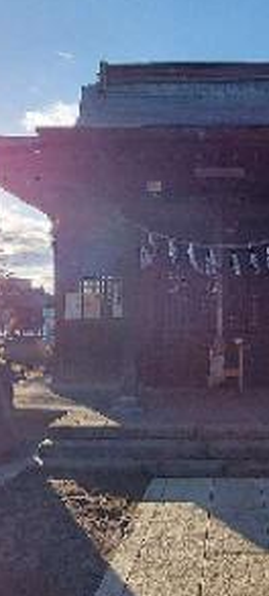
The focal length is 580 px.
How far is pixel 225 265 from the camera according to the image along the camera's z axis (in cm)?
1054

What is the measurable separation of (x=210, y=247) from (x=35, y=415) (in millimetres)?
4078

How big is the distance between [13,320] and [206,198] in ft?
44.8

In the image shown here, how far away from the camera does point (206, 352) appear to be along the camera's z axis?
11.2 meters

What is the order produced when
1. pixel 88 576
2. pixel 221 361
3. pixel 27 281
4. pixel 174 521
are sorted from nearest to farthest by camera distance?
pixel 88 576, pixel 174 521, pixel 221 361, pixel 27 281

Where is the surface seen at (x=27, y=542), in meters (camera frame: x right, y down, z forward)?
(-0.96, 2.25, 5.58)

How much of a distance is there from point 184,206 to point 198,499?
5630 mm

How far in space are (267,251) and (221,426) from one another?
3.56 meters

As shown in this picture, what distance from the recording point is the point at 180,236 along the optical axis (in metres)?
11.0

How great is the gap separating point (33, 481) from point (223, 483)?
2358 millimetres

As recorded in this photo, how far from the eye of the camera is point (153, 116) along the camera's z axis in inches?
559

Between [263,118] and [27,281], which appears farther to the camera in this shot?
[27,281]

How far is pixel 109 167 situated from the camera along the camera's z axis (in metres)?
10.2

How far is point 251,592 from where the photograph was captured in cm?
431

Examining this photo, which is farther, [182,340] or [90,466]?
[182,340]

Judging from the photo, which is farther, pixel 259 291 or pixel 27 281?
pixel 27 281

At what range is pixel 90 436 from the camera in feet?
27.0

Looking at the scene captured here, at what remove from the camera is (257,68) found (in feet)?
48.7

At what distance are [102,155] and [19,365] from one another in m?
8.60

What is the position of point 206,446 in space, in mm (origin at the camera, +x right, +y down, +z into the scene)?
(985, 1970, 7710)

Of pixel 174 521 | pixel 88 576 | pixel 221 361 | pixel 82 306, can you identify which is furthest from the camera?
pixel 82 306

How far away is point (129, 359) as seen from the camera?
9.62 metres

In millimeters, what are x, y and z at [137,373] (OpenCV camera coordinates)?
(93, 1355, 10668)
